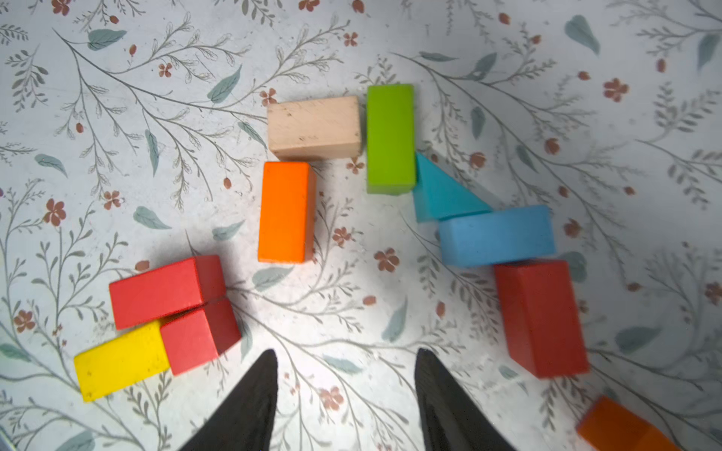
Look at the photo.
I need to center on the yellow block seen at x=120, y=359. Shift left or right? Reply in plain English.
Pretty sure it's left.
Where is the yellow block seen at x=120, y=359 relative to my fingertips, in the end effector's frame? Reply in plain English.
Measured from the fingertips in the gripper frame, the yellow block seen at x=120, y=359 lies 0.139 m to the left, 0.051 m down and 0.038 m forward.
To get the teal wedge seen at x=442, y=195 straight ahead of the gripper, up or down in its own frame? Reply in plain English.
To aim directly at the teal wedge seen at x=442, y=195, the end effector must shift, in its own frame, up.
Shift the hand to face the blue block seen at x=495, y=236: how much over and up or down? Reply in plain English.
It needs 0.086 m to the right and 0.013 m up.
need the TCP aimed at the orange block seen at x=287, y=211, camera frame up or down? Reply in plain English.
Up, toward the orange block seen at x=287, y=211.
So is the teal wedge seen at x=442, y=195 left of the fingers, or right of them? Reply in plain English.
I'm going with right.
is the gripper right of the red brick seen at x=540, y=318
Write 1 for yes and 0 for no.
0
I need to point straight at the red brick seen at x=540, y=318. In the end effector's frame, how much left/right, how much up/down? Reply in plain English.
To center the red brick seen at x=540, y=318 on the tool axis, the gripper moves 0.109 m to the right and 0.024 m down.
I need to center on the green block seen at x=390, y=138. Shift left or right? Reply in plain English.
It's right for the green block seen at x=390, y=138.
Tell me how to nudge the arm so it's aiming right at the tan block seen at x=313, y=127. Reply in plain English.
0.024 m to the left and 0.066 m up, roughly.
